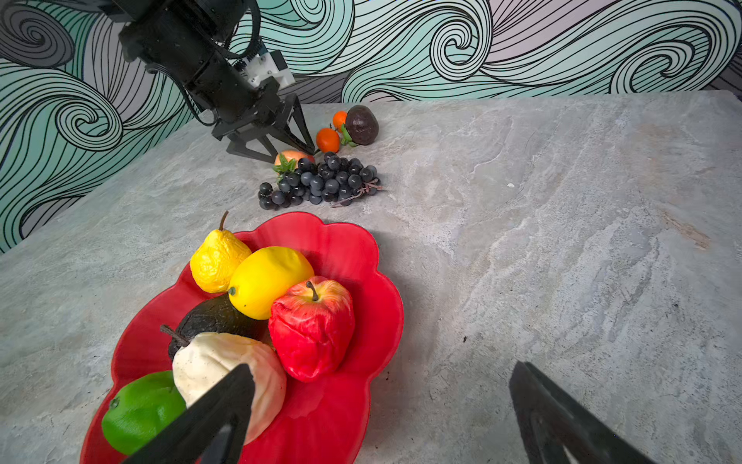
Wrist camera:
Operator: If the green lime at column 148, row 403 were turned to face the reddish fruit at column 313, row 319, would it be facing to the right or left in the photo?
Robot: right
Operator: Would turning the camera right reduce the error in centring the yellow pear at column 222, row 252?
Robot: no
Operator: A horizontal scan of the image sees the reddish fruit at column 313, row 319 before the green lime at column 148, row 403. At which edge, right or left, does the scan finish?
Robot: left
